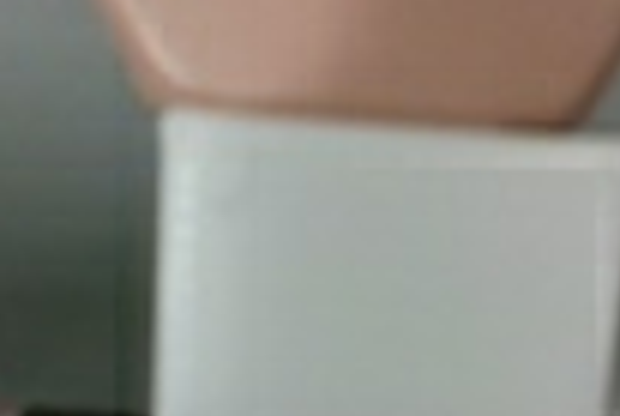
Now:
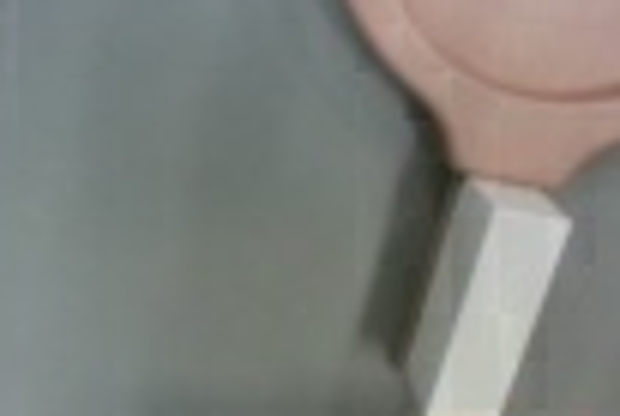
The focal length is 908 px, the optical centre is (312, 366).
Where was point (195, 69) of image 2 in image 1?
out of view
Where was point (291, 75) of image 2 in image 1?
out of view
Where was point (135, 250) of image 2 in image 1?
out of view
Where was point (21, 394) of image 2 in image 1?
out of view
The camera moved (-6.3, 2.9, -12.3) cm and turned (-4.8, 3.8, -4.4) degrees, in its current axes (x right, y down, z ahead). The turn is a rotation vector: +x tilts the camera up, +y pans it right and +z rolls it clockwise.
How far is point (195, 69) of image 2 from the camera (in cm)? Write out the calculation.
Match in image 1: out of view, so can't triangulate
Depth by eye ≈ 23.2 cm
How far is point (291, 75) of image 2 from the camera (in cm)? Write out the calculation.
Match in image 1: out of view, so can't triangulate
Depth by eye ≈ 23.5 cm
